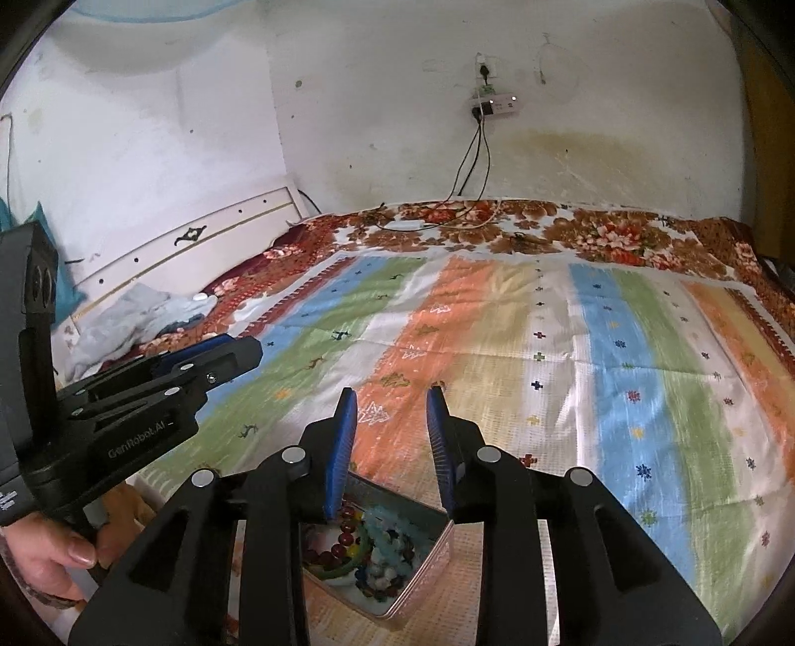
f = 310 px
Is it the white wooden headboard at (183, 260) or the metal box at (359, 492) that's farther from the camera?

The white wooden headboard.

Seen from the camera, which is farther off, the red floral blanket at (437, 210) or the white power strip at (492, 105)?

The red floral blanket.

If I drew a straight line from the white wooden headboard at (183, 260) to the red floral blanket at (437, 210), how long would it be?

Approx. 0.959 m.

